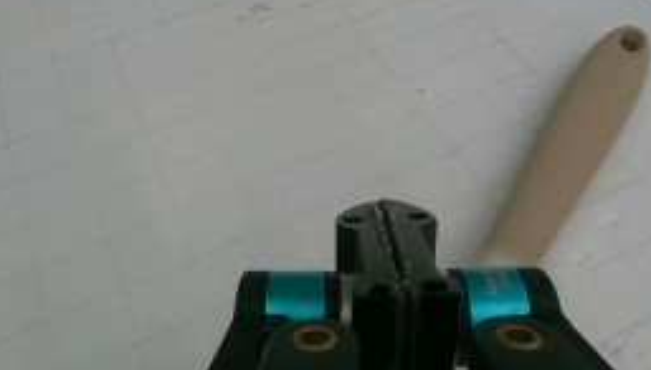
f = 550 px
The surface at (148, 292) vs the handle near (571, 127): is the first one farther from the camera? Answer yes or no.
no
So how far away from us is the surface at (130, 267) in this picture? Reply in plain English.
That's 17.1cm.
Length of the straight line joining the handle near (571, 127) and the surface at (148, 292)? Reply in plain English.
My estimate is 15.2cm.
Is the surface at (198, 193) nearer to the camera than the surface at (353, 82), or the other way round? Reply in plain English.
The surface at (198, 193) is the nearer one.
